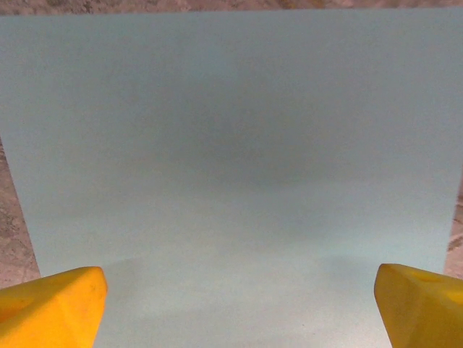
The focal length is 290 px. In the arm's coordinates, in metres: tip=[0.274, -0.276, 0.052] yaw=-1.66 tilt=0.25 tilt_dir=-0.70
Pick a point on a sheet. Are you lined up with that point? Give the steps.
Sheet: at (231, 160)
Going straight down, the gripper lands at: (227, 233)
Gap right in the picture ≈ 0.002 m
Gap up in the picture ≈ 0.033 m
Picture right, in the arm's axes = (cos(yaw), sin(yaw)) = (cos(-1.66), sin(-1.66)) = (-0.089, -0.996)
Picture up, in the arm's axes = (-sin(yaw), cos(yaw)) = (0.996, -0.089)
Move = gap right · picture right + gap up · picture up = 0.002 · (-0.089, -0.996) + 0.033 · (0.996, -0.089) = (0.033, -0.005) m
Goal = tip + move = (0.274, -0.276) + (0.033, -0.005) = (0.307, -0.281) m
Length of the move = √(0.033² + (-0.005)²) = 0.033 m
Lined up (within 0.02 m)? 0.033 ≥ 0.02, so no
